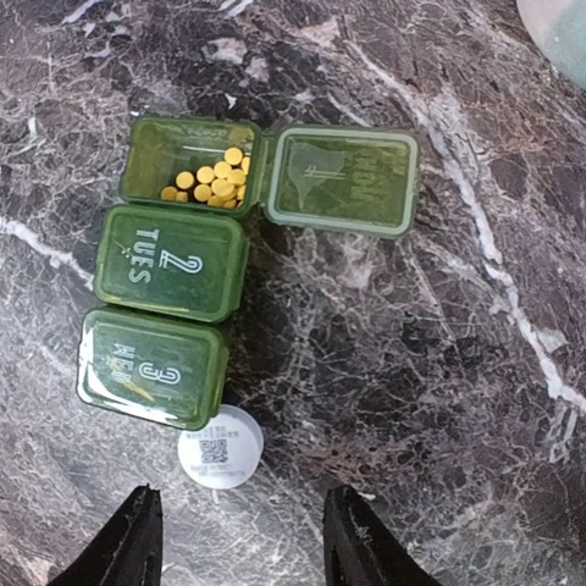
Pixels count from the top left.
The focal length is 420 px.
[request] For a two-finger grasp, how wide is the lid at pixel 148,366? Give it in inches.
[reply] 1.1
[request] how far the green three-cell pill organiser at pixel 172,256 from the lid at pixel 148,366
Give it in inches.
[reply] 1.2
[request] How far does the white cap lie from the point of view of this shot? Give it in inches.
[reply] 4.7
